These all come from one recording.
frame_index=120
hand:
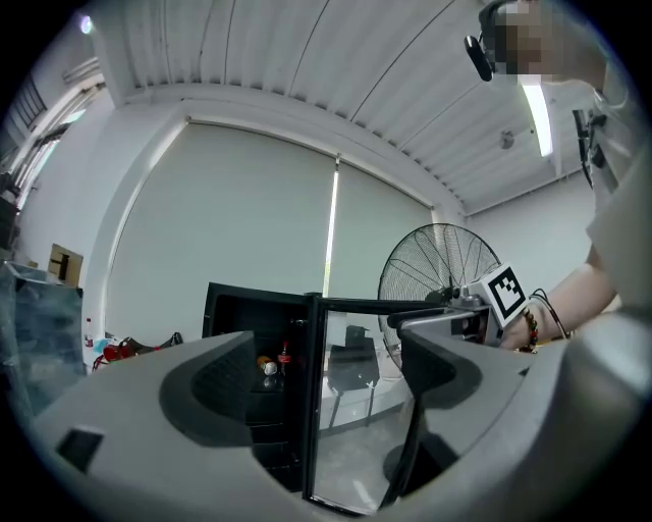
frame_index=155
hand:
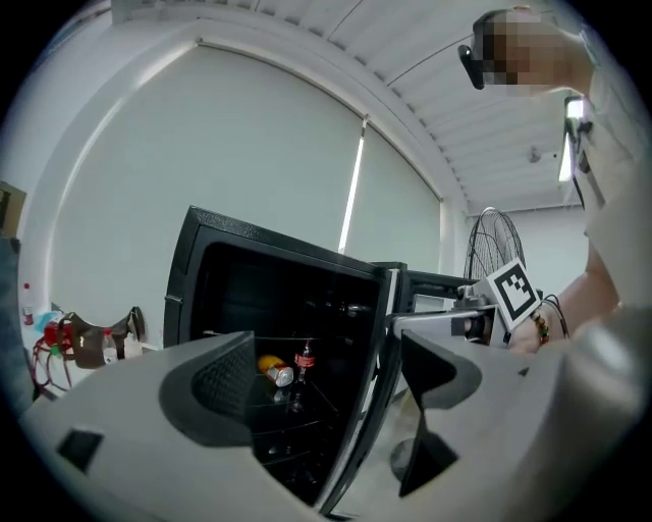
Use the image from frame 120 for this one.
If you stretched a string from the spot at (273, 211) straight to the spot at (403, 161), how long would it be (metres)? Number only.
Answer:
1.822
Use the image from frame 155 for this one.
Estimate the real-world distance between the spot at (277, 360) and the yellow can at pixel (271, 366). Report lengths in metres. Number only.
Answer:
0.029
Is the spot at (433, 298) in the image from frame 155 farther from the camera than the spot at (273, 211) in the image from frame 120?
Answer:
No.
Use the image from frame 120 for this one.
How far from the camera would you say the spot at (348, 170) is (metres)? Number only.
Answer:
1.623
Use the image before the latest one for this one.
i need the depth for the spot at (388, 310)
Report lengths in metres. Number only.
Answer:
0.407
